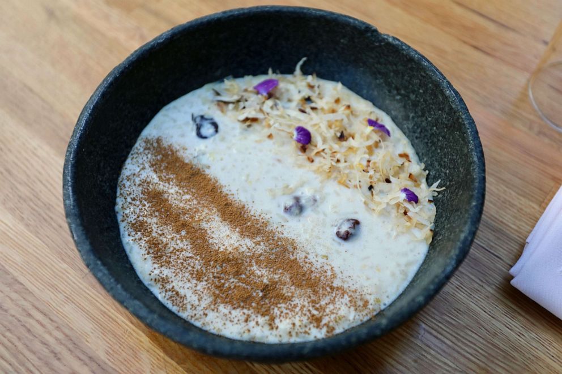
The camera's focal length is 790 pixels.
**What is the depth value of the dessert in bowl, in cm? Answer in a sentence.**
The dessert in bowl lies at roughly 32.2 centimetres from the camera.

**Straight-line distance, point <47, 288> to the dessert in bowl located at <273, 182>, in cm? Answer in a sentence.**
Measured in 3D, the distance from point <47, 288> to the dessert in bowl located at <273, 182> is 9.9 centimetres.

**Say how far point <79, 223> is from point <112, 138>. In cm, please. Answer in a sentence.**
The estimated distance from point <112, 138> to point <79, 223> is 5.4 centimetres.

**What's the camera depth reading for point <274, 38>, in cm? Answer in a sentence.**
From the viewpoint of this photo, point <274, 38> is 35.0 centimetres away.

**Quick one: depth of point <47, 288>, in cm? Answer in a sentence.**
The range from the camera to point <47, 288> is 31.3 centimetres.

